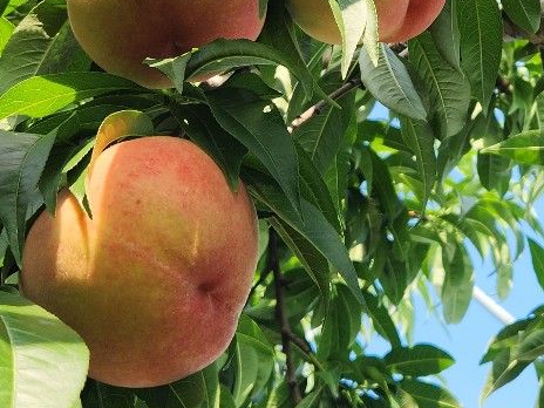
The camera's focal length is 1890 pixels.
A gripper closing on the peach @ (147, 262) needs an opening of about 7.5 centimetres.
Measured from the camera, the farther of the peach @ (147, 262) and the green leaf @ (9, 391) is the peach.
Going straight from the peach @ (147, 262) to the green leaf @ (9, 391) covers 10.2 centimetres.
